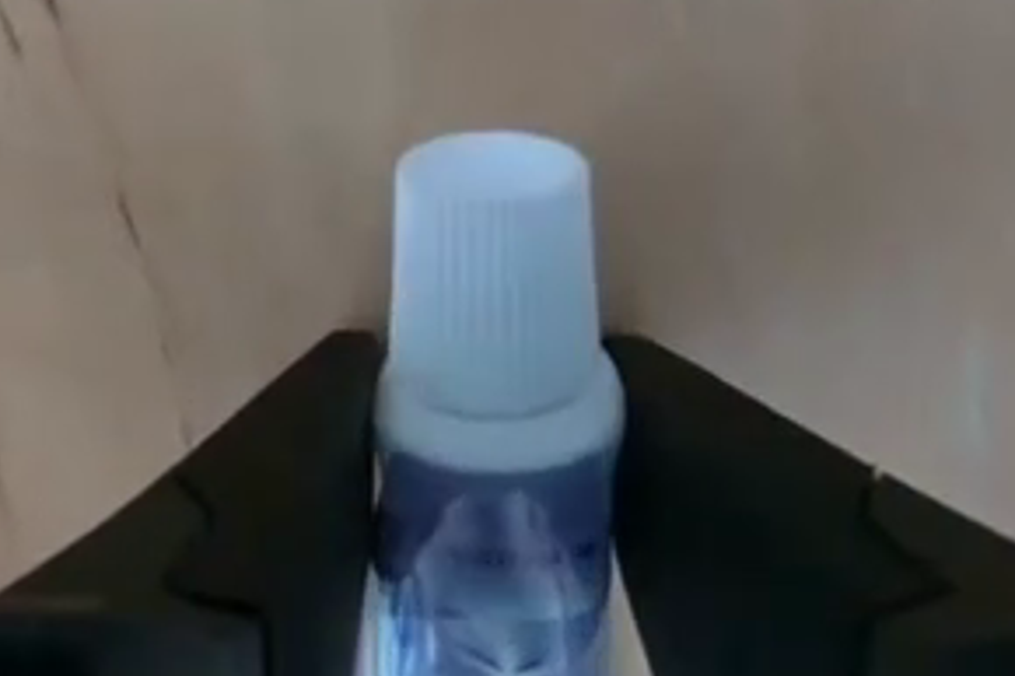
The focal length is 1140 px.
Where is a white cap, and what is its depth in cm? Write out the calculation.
Location: (491, 271)
Edges: (495, 134), (495, 415)
Span in pixels = 415 − 134 = 281 px
True span ≈ 2.2 cm
Depth = focal length × true span / span in pixels = 1140 × 2.2 / 281 = 8.9 cm
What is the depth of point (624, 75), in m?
0.101
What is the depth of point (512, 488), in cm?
8.7
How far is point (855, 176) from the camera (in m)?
0.103
